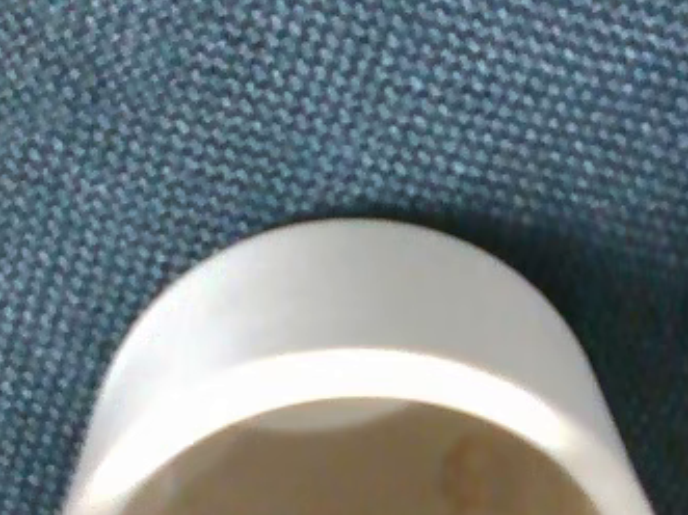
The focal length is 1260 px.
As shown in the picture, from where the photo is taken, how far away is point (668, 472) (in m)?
0.144

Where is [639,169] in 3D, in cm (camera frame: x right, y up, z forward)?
(3.1, 0.9, 13.2)

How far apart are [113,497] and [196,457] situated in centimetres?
3.2

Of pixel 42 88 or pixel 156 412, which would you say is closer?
pixel 156 412

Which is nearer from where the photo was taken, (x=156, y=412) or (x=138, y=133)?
(x=156, y=412)

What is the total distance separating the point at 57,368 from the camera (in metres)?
0.138

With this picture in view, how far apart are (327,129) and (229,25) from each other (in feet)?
0.046

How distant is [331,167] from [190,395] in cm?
3.7

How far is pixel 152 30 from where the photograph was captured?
4.95 inches

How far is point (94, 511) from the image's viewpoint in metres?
0.103

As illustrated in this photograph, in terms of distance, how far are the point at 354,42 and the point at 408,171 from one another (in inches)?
0.57

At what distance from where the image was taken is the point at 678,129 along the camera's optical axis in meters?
0.130

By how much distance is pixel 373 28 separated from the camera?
0.413 feet

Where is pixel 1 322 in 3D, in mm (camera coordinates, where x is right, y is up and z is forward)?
(-37, -7, 136)

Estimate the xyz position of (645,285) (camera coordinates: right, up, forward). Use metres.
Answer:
(0.033, -0.003, 0.136)

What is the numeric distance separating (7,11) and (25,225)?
0.071 ft

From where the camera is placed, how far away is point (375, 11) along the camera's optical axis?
0.411 feet

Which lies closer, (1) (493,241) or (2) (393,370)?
(2) (393,370)

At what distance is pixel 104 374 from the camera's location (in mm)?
138

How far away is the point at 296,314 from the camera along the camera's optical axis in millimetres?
109

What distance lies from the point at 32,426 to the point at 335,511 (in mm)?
35
